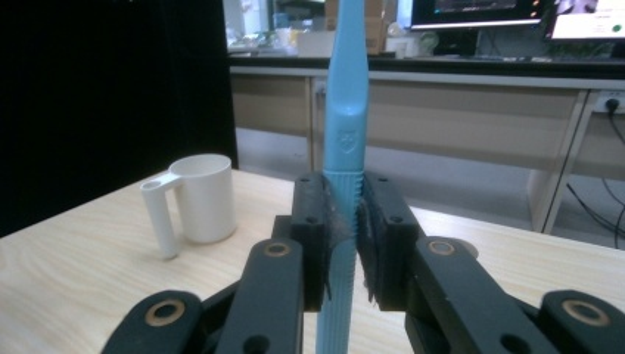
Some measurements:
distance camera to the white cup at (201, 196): 37.8 centimeters
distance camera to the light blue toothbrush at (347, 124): 7.9 centimeters
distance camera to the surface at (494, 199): 186.9 centimeters
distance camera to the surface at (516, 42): 170.3 centimeters
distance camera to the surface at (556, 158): 135.0 centimeters
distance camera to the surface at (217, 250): 39.8 centimeters
